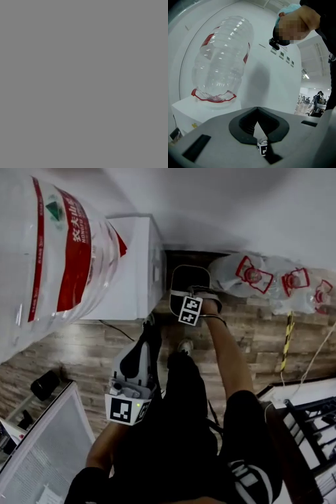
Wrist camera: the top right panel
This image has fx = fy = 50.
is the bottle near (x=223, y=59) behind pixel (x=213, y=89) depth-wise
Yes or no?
no

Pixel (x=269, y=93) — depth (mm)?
478 mm

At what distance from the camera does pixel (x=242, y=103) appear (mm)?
405 mm

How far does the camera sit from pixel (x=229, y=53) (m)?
0.146 m

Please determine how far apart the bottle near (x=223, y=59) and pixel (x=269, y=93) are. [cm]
46.9 cm

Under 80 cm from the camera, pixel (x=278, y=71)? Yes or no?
yes

